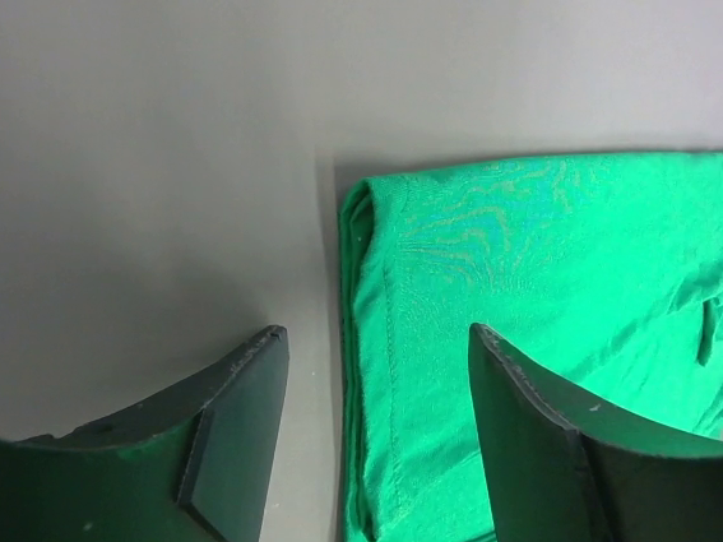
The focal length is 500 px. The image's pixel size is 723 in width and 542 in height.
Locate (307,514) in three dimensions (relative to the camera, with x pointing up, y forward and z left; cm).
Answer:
(-8.6, 17.4, 1.9)

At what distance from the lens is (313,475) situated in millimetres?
171

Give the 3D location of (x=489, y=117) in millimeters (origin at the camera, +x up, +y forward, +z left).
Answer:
(59, 191, -49)

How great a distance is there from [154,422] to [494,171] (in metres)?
0.16

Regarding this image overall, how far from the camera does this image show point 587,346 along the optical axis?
28.9cm

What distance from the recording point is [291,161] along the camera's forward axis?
5.51 inches

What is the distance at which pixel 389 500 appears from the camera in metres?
0.20

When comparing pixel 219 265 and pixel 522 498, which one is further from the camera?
pixel 219 265

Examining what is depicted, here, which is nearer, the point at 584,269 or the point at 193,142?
the point at 193,142

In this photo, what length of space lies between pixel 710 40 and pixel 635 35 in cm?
10.9

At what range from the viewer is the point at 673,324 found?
0.39 m

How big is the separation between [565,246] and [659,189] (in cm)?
11.1

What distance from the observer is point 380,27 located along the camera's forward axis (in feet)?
0.49

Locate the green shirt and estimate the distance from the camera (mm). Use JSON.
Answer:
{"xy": [532, 299], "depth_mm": 237}

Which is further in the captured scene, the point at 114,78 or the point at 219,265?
the point at 219,265

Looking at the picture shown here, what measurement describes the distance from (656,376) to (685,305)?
61mm

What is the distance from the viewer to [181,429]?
7.4 cm

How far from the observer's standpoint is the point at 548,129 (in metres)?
0.22
